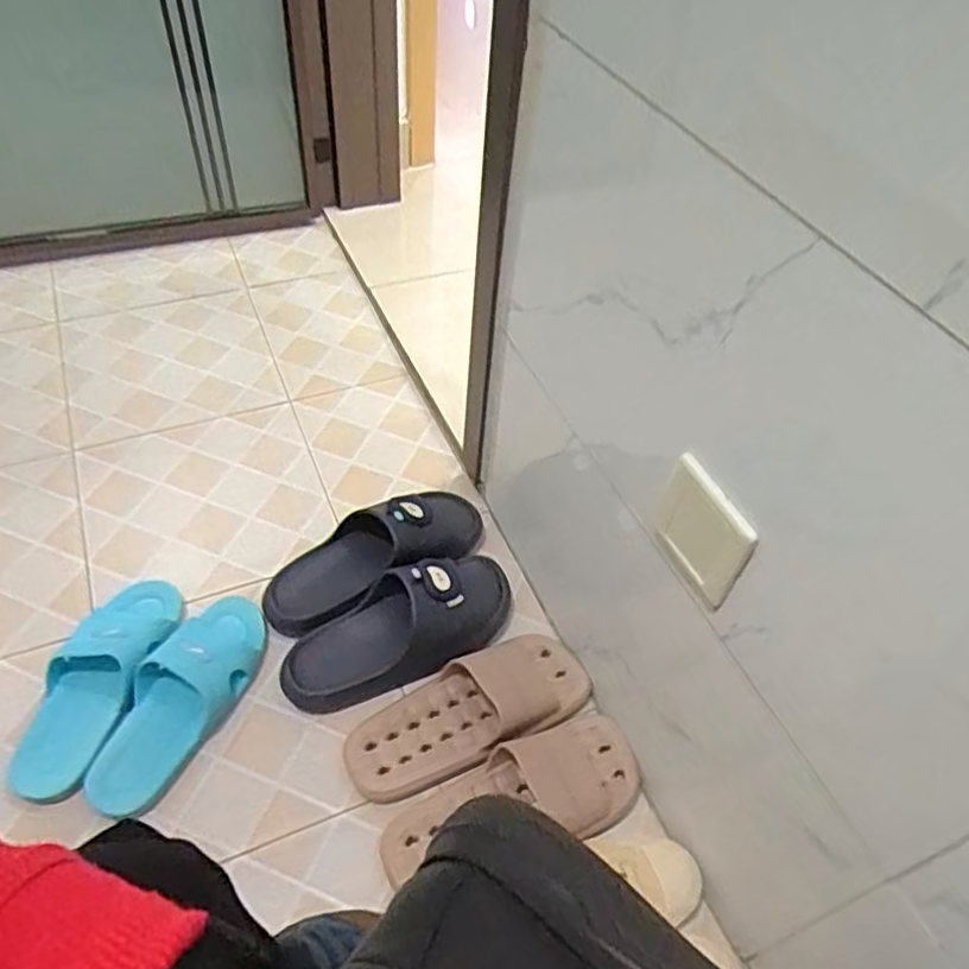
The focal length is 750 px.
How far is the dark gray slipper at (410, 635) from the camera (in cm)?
83.4
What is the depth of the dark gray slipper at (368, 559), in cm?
89.9
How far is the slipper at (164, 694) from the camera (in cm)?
80.3
